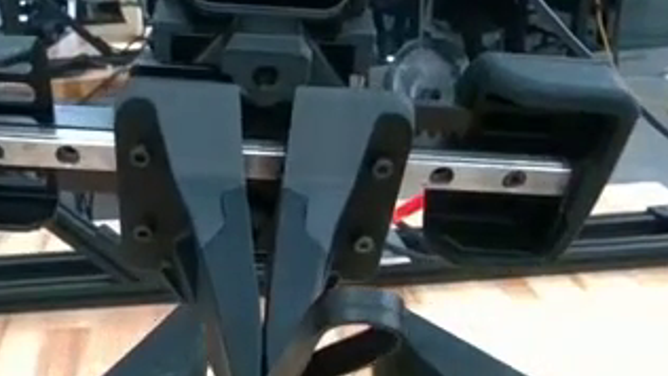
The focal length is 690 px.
Prompt: how far away is the surface at 440,64 from the camera in this shot
(in centimetres)
Response: 345.7

Prompt: How far is the surface at 442,305 from me, looking through this camera in centimetres?
Response: 53.8

Prompt: How far is the surface at 229,125 from where the picture was taken in centimetres?
Response: 15.7

Prompt: Depth estimate for the surface at 614,372, please. (in centimetres)
Response: 46.0

Prompt: Identify the one closer to the camera: the surface at 478,218 or the surface at 121,136.
Response: surface at 121,136

